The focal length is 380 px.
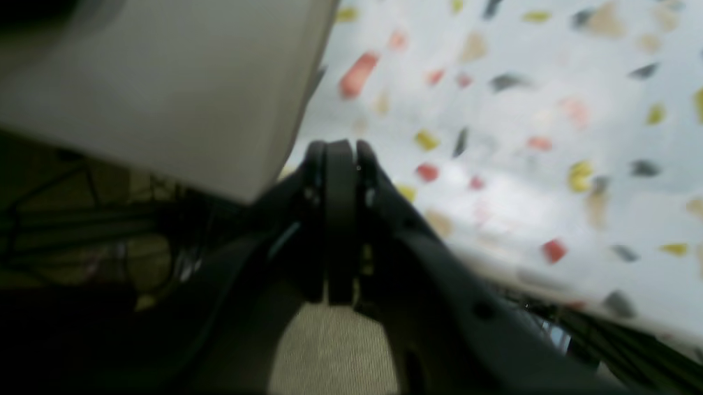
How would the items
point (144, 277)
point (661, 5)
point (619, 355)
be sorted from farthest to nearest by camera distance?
point (144, 277) → point (619, 355) → point (661, 5)

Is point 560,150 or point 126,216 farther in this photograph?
point 126,216

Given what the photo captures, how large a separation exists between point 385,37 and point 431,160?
5.3 cm

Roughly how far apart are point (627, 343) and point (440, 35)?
608 millimetres

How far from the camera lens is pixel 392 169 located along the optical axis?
14.8 cm

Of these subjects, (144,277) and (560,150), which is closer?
(560,150)

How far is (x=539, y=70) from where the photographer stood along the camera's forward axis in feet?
0.50

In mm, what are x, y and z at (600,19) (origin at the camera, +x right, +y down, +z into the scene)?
(98, -70, 151)

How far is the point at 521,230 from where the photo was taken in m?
0.14

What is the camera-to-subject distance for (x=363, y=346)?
3.107ft

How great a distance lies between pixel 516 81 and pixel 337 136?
7.5cm

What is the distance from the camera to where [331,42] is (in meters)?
0.15

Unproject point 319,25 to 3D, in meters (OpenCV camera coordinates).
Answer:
(-0.014, -0.075, 0.162)

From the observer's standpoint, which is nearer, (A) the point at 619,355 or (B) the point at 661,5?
(B) the point at 661,5

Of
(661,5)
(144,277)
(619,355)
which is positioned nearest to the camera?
(661,5)

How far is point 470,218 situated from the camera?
5.64 inches

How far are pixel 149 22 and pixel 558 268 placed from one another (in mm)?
202

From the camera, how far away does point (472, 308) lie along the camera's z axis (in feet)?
0.21

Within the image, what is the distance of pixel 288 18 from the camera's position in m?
0.16

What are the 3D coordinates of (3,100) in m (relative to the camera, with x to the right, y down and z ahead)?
(-0.170, -0.047, 0.175)

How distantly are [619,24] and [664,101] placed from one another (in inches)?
1.37

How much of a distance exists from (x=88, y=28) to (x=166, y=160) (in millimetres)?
77

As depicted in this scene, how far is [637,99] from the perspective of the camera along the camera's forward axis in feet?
0.49
